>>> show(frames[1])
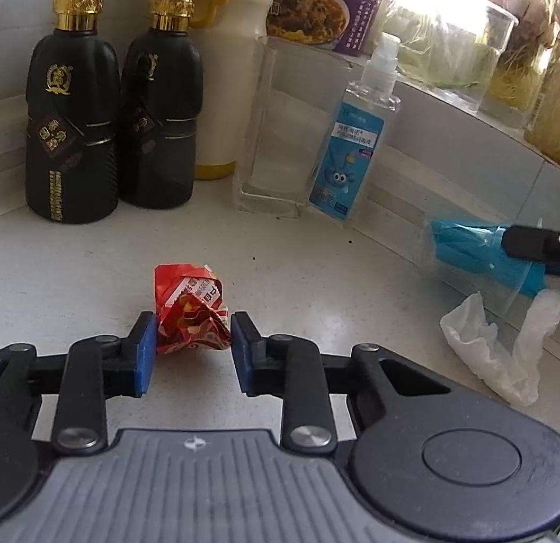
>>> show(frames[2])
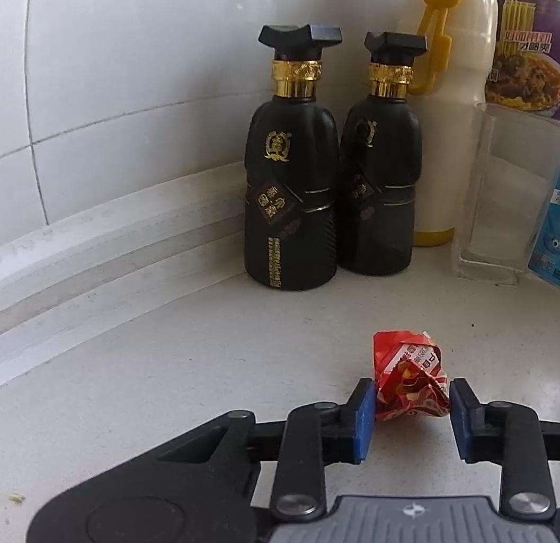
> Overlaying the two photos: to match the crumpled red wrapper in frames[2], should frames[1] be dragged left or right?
right
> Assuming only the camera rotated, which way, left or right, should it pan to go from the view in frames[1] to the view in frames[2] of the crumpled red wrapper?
left
